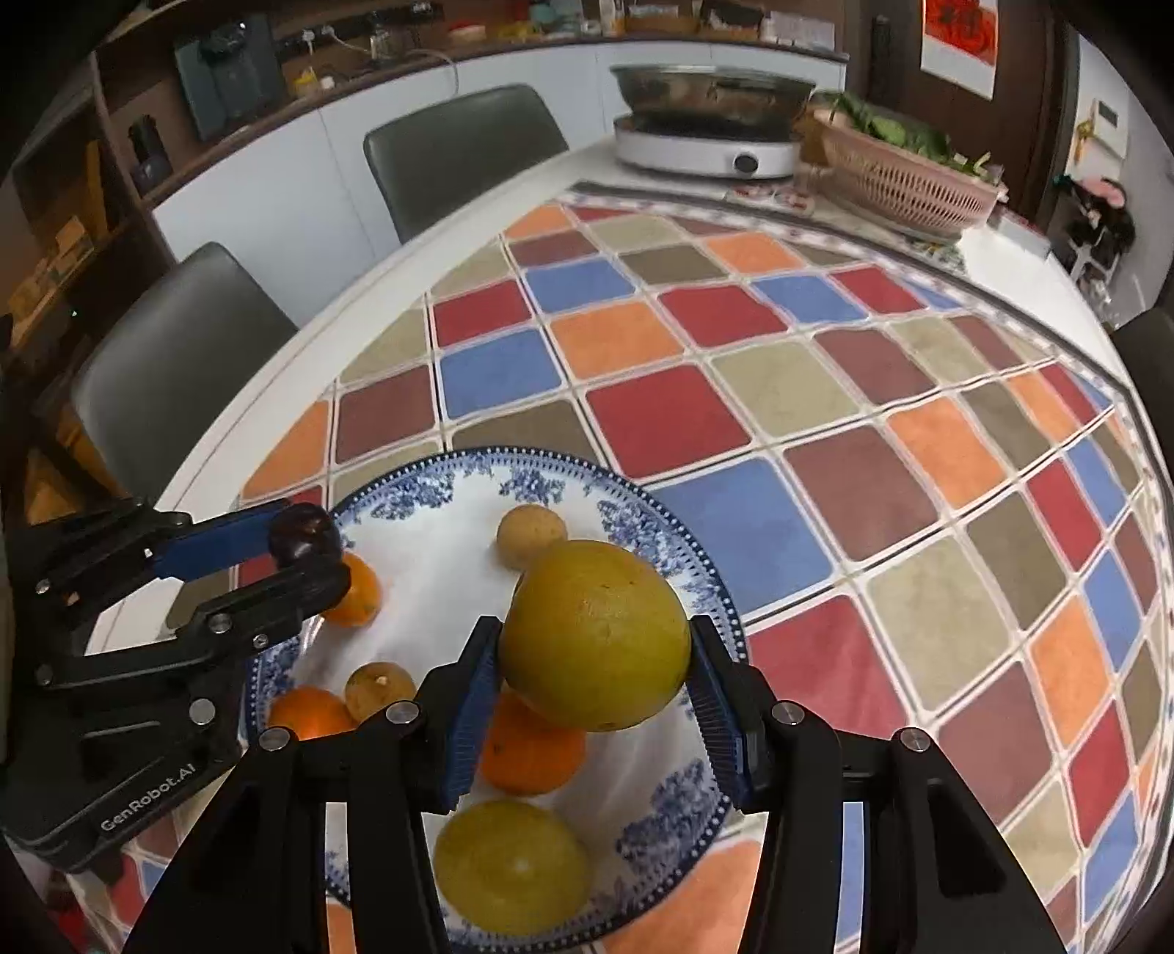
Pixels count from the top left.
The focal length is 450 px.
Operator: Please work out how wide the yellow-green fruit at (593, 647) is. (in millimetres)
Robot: 41 mm
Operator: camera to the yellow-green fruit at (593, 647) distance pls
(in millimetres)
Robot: 86 mm
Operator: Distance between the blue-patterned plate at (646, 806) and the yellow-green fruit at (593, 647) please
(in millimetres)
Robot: 86 mm
